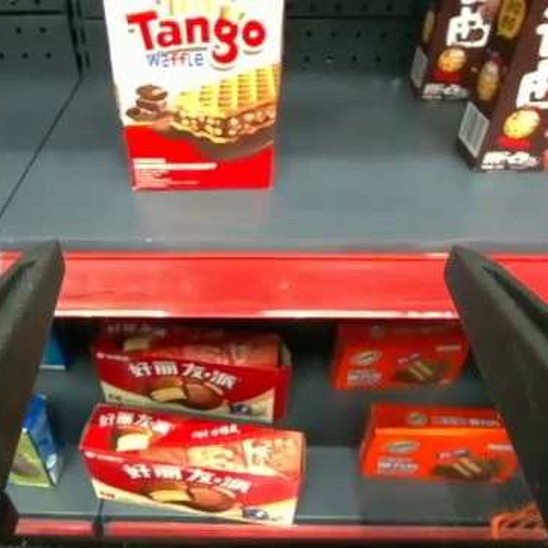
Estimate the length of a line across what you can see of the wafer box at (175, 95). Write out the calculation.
True size ~ 9.9 cm
Edges: (116, 95), (279, 95)
Apparent size = 279 - 116 = 163 px
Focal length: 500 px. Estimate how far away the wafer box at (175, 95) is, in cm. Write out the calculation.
Distance from the camera = focal length * true size / apparent size = 500 * 9.9 / 163 = 30.4 cm
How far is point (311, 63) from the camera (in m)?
0.49
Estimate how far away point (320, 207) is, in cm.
32.4
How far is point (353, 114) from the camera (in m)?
0.42
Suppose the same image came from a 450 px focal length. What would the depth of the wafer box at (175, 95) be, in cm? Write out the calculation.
Distance from the camera = focal length * true size / apparent size = 450 * 9.9 / 163 = 27.3 cm
